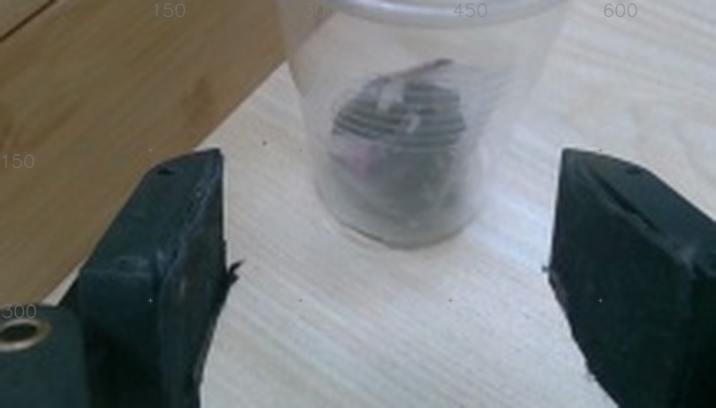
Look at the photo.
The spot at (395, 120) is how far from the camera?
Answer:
143 mm
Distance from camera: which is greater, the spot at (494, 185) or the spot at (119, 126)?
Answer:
the spot at (494, 185)
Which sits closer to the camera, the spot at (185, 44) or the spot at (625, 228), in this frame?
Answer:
the spot at (625, 228)
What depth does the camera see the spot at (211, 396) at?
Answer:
172 mm
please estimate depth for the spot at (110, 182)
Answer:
183 mm
